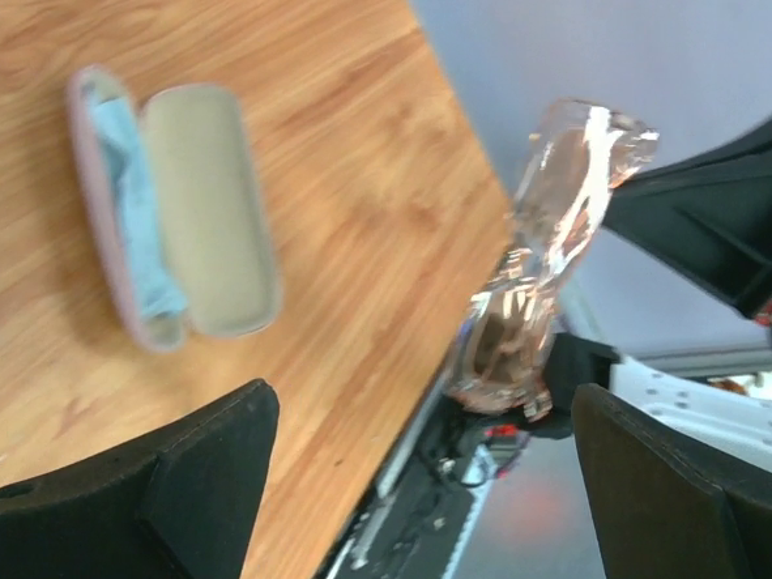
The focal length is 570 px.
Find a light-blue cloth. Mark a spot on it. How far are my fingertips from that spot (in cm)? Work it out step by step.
Where the fingertips would meet: at (421, 389), depth ~ 14.9 cm
Light-blue cloth: at (162, 301), depth ~ 32.7 cm
Ahead = object depth - fingertip depth = 32.7 - 14.9 = 17.8 cm
Right of the fingertips ~ -15.2 cm
Down from the fingertips ~ -2.9 cm
Straight-line distance = sqrt(ahead**2 + right**2 + down**2) = sqrt(17.8**2 + (-15.2)**2 + (-2.9)**2) = 23.6 cm
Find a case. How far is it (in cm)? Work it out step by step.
Pixel: (216, 241)
Edges: (150, 99), (204, 334)
Span in pixels = sqrt((204 - 150)**2 + (334 - 99)**2) = 241 px
Actual span ~ 15.1 cm
Distance = focal length * actual span / span in pixels = 570 * 15.1 / 241 = 35.7 cm
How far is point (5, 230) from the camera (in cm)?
29.1
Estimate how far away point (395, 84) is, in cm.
55.6
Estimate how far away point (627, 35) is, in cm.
58.2
